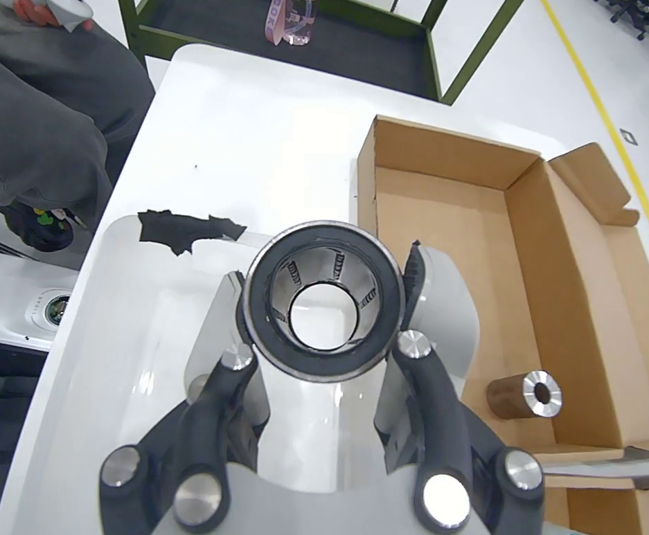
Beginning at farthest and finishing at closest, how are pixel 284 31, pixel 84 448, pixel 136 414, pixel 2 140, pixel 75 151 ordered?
pixel 284 31
pixel 75 151
pixel 2 140
pixel 136 414
pixel 84 448

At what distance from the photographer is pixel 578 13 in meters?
2.534

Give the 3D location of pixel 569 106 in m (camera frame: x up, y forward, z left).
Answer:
(0.921, 1.770, -1.393)

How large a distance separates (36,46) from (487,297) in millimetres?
719

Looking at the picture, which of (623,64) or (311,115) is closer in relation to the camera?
(311,115)

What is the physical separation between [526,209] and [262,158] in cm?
32.1

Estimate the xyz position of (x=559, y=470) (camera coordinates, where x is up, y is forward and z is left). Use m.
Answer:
(-0.156, 0.232, -0.179)

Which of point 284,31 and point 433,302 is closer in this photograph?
point 433,302

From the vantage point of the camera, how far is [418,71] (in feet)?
2.727

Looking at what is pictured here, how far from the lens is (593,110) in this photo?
1832 millimetres

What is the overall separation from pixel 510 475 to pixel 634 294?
539mm

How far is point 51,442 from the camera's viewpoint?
0.542 ft

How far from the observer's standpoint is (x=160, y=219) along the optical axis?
213 mm

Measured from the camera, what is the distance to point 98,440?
23.5 cm

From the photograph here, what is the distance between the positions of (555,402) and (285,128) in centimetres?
40.0

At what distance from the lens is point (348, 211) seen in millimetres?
370

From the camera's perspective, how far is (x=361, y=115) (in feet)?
1.442

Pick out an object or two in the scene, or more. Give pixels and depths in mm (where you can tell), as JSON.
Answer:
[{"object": "metal ring", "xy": [324, 266]}, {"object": "tray", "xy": [134, 309], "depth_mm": 275}, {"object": "bench", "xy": [250, 100], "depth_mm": 413}, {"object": "box", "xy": [597, 309], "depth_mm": 308}]
